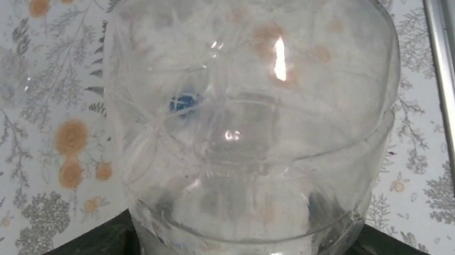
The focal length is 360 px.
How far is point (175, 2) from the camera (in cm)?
36.9
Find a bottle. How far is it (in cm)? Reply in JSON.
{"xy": [251, 67], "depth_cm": 35.0}
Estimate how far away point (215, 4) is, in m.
0.362
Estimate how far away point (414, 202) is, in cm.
31.2
